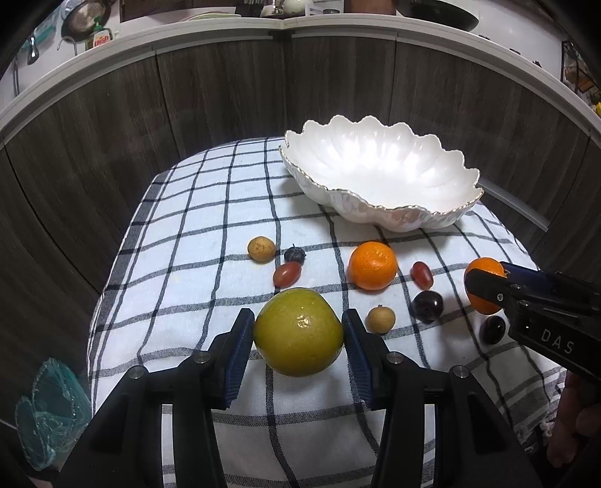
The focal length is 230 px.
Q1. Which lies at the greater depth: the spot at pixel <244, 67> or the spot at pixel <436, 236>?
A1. The spot at pixel <244, 67>.

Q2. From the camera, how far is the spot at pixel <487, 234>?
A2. Around 24.0 cm.

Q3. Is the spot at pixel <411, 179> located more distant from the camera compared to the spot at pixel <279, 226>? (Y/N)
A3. Y.

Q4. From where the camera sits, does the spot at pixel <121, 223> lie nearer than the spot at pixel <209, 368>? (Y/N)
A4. N.

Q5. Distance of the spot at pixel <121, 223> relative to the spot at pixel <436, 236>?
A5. Around 64.8 cm.

